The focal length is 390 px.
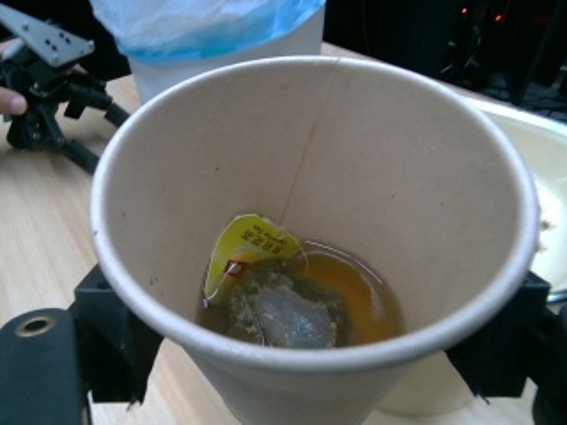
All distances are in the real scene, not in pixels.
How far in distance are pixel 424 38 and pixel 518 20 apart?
500mm

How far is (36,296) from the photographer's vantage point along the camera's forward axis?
11.02 inches

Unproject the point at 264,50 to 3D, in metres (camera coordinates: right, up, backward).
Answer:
(-0.015, 0.127, -0.300)

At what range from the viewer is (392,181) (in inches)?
3.93

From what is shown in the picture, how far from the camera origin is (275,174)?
0.396 feet

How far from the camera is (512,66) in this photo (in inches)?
70.68

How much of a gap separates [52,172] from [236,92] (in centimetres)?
39.4

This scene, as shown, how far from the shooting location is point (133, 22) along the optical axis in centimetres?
29.9

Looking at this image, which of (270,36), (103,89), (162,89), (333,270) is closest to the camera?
(333,270)

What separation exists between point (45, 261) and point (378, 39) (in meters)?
1.79

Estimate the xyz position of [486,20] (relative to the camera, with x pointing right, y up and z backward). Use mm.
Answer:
(925, 881, -1810)

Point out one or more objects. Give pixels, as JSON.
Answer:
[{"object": "wet teabag", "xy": [280, 312]}]

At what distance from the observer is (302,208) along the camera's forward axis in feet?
0.45

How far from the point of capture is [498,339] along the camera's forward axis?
0.07 meters

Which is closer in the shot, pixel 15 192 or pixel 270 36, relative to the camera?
pixel 270 36

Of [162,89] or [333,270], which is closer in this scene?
[333,270]

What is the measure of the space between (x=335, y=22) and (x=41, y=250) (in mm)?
1748

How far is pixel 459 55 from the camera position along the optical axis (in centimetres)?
184.8
